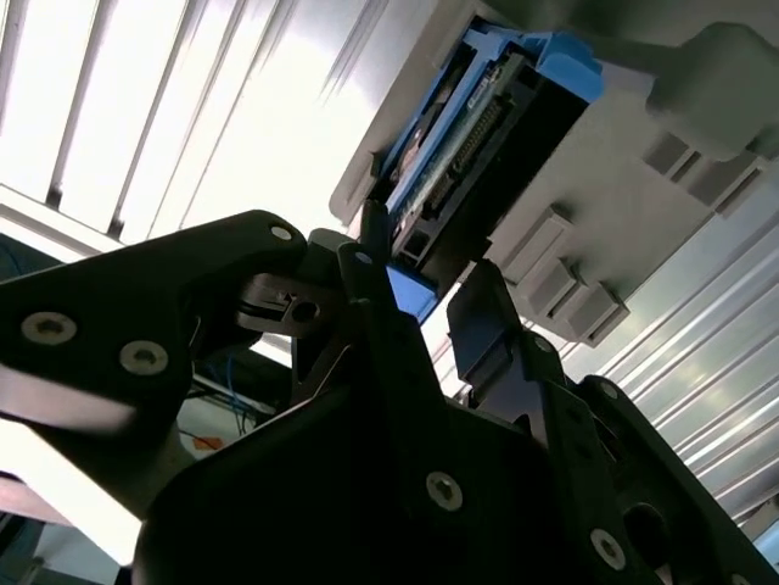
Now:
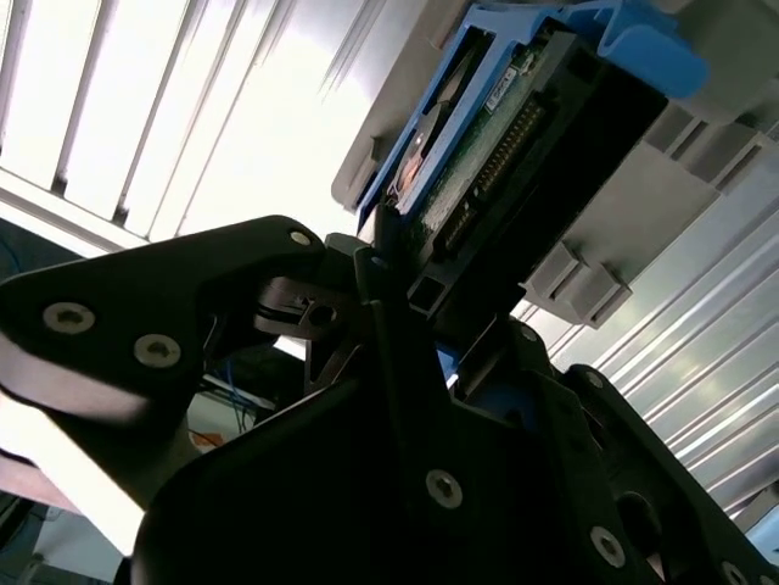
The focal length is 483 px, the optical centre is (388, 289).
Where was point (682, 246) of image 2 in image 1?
[681, 262]
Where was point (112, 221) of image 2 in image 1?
[107, 234]
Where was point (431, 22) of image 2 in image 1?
[429, 38]
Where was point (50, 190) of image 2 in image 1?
[45, 203]
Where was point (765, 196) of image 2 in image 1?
[764, 212]
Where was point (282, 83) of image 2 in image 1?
[279, 98]
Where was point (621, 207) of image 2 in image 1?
[620, 223]
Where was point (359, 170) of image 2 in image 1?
[358, 184]
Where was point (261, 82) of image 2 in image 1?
[257, 97]
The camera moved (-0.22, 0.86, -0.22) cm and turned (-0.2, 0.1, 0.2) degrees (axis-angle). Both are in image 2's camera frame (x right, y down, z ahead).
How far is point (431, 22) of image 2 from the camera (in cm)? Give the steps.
In image 1: (429, 38)
Lens distortion: small
With the camera's turn undone = (429, 38) rotated by (0.2, -0.1, -0.2) degrees = (427, 36)
Shift in y = 36 - 22 = 14 px
Pixels from centre = 36 - 289 = -253 px
Depth = (focal length × move down - pixels from centre × move ahead) / shift = (483 × 0.86 - (-253) × (-0.22)) / 14 = (415.38 - 55.66) / 14 = 359.72 / 14 = 25.7 cm
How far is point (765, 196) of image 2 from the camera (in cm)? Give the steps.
In image 1: (764, 212)
Lens distortion: small
With the camera's turn undone = (764, 212) rotated by (0.2, -0.1, -0.2) degrees = (763, 209)
Shift in y = 209 - 196 = 13 px
Pixels from centre = 209 - 289 = -80 px
Depth = (focal length × move down - pixels from centre × move ahead) / shift = (483 × 0.86 - (-80) × (-0.22)) / 13 = (415.38 - 17.6) / 13 = 397.78 / 13 = 30.6 cm
